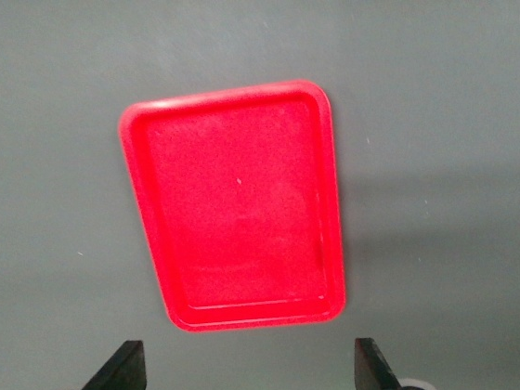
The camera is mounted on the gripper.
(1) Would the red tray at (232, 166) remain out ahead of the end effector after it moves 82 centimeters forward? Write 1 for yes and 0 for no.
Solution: 0
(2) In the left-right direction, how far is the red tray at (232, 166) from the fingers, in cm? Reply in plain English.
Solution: Relative to the jaws, the side-to-side position of the red tray at (232, 166) is 4.6 centimeters to the left.
